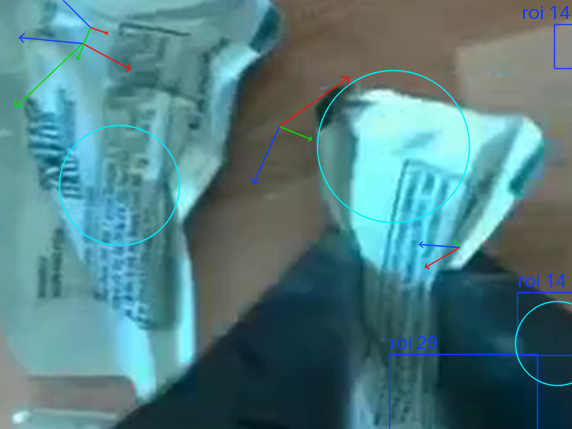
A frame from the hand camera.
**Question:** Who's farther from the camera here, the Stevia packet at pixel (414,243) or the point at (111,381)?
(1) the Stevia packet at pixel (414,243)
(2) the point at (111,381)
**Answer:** (2) the point at (111,381)

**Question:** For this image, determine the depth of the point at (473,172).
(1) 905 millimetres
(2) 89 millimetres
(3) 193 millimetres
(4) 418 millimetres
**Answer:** (2) 89 millimetres

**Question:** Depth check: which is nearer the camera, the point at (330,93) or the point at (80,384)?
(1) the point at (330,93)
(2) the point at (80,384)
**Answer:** (1) the point at (330,93)

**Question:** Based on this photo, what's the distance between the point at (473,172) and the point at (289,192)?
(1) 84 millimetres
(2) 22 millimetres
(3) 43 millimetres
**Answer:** (2) 22 millimetres

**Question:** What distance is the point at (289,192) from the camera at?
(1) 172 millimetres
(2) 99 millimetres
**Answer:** (2) 99 millimetres

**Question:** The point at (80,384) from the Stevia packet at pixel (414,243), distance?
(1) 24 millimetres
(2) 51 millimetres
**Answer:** (2) 51 millimetres

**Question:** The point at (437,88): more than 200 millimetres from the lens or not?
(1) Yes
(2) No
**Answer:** (2) No

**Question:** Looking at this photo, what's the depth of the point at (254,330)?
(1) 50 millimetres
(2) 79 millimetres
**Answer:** (2) 79 millimetres

